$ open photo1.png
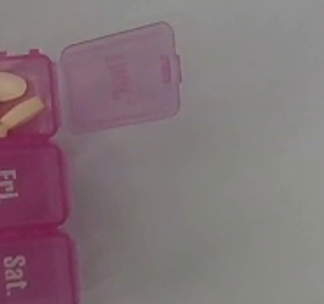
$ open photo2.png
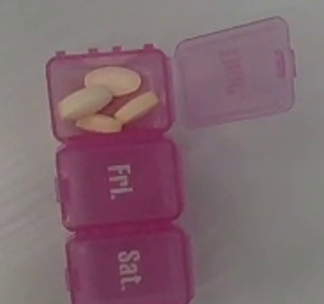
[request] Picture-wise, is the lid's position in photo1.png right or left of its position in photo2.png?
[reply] left
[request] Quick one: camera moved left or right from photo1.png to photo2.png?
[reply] left
